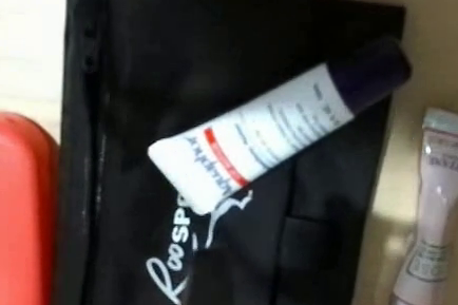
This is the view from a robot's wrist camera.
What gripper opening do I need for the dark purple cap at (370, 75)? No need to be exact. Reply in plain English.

That'd be about 2 centimeters.

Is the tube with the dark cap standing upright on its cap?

No, the tube with the dark cap is lying on its side.

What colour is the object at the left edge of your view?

The object at the left edge is red.

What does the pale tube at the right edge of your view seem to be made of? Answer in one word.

Plastic

